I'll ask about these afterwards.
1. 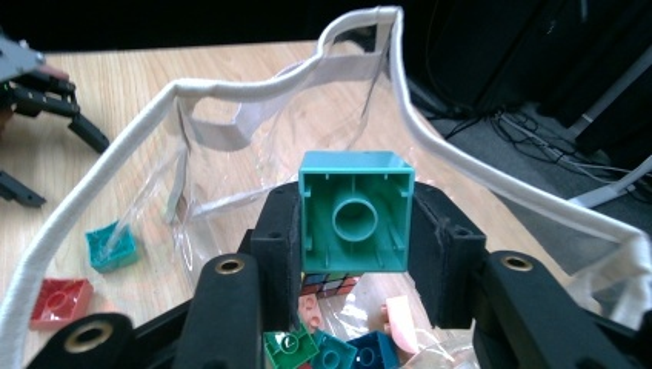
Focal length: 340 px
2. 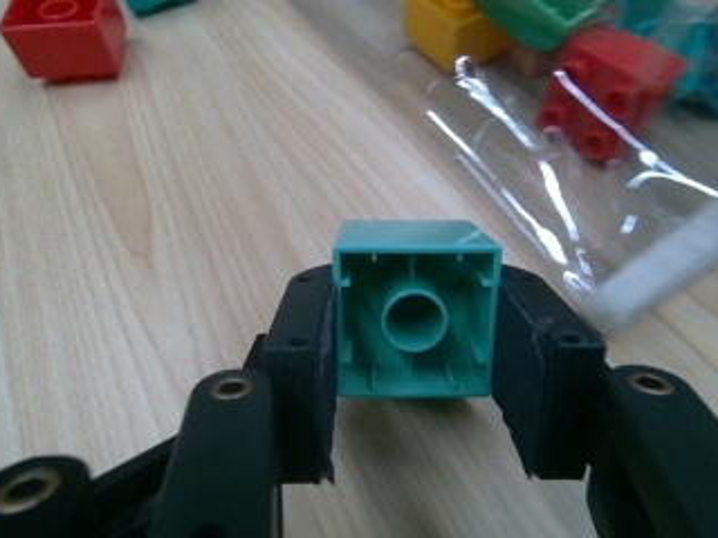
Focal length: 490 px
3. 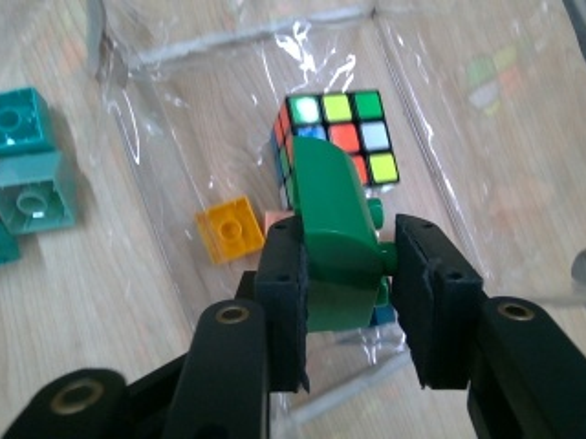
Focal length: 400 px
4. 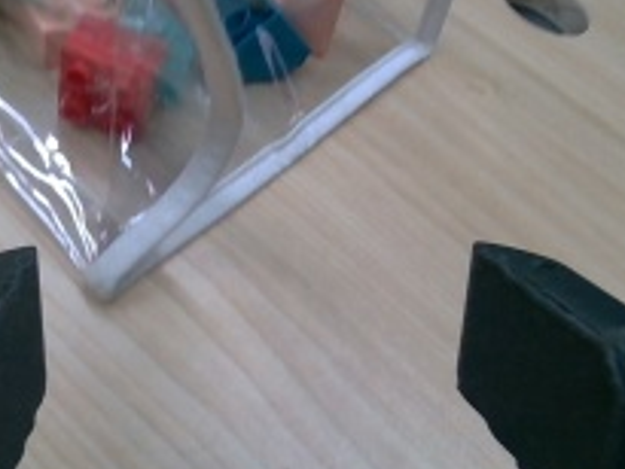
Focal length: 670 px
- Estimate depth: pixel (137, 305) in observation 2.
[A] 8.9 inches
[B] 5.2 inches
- [B]
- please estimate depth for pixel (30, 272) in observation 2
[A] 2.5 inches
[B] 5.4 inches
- [B]
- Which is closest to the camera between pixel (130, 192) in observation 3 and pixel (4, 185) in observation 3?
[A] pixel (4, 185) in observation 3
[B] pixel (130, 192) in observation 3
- [A]
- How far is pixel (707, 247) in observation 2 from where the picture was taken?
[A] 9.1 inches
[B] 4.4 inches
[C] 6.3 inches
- [B]
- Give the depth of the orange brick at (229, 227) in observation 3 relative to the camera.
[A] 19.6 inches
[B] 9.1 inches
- [B]
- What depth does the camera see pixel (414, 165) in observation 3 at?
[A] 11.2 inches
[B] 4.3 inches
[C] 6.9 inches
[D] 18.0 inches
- [A]
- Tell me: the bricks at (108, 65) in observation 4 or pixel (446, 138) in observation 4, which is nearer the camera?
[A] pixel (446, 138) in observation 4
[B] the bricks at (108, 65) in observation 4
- [B]
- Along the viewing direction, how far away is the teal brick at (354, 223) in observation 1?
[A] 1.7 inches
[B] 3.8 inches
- [B]
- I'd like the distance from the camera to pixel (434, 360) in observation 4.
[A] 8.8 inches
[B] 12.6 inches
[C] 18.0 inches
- [A]
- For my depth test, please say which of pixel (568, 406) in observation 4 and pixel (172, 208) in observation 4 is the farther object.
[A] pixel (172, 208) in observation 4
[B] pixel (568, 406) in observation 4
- [A]
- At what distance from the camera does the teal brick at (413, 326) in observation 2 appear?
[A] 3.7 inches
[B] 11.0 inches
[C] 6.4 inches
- [A]
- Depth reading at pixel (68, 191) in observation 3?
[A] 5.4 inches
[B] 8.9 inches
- [B]
